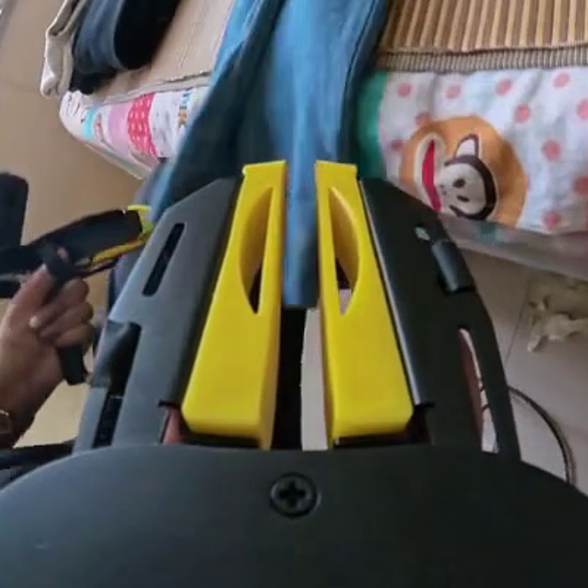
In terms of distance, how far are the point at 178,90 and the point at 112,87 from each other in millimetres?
294

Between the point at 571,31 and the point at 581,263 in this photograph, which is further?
the point at 581,263

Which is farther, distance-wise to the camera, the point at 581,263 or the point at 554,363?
the point at 554,363

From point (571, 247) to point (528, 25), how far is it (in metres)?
0.103

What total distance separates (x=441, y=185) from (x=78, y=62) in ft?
1.924

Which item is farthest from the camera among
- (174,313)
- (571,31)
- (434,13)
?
(434,13)

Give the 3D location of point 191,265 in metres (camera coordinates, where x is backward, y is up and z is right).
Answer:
(-0.086, 0.005, -0.021)

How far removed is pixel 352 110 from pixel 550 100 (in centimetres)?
10.6

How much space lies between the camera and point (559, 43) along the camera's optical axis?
130 mm

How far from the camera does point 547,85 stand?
5.37 inches

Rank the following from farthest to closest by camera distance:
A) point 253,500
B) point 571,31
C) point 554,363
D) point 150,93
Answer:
point 554,363, point 150,93, point 571,31, point 253,500

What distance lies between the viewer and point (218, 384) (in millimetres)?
71

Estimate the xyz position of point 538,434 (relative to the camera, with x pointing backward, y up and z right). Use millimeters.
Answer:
(-612, -249, 391)

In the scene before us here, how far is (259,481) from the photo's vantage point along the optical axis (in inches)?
2.15

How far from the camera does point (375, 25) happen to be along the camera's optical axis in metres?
0.190

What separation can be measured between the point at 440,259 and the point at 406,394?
3.2cm

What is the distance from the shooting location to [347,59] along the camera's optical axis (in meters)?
0.198

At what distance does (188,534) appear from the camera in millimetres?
50

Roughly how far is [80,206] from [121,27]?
1253 millimetres

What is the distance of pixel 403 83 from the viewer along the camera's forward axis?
0.191 meters

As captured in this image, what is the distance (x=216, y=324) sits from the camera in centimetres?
7.8

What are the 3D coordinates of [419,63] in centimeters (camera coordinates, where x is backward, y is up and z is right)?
(-18.3, 11.4, 6.6)
